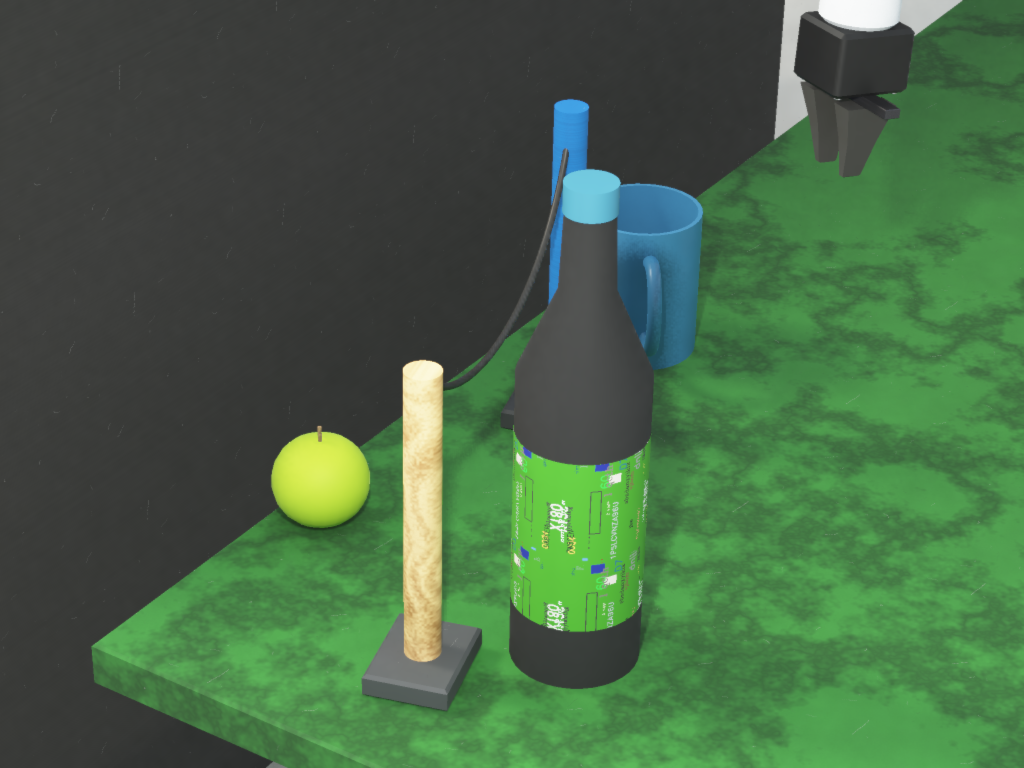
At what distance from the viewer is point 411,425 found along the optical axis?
134.8 cm

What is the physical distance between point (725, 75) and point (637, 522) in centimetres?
143.3

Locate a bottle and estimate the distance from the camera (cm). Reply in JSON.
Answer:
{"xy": [581, 462], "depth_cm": 135.3}

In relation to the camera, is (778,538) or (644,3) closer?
(778,538)

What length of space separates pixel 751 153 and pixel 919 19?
3.952 feet

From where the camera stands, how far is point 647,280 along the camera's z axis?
1.69 metres

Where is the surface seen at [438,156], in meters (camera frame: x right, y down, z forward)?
(-0.067, -0.207, 2.283)

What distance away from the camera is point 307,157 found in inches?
82.76

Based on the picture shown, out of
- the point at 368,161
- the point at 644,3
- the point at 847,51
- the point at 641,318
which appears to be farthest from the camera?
the point at 644,3

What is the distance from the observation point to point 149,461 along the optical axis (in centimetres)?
203.4

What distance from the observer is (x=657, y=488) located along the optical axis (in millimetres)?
1615

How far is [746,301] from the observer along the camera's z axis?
6.029ft

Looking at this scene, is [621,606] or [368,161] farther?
[368,161]

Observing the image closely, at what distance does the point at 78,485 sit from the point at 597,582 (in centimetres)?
68.7

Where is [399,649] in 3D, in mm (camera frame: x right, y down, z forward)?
(-64, 152, 1434)

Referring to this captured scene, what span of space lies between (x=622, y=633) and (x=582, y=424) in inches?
5.79

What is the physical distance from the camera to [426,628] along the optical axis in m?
1.41

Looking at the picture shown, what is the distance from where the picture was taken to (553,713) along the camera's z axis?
1.41 m
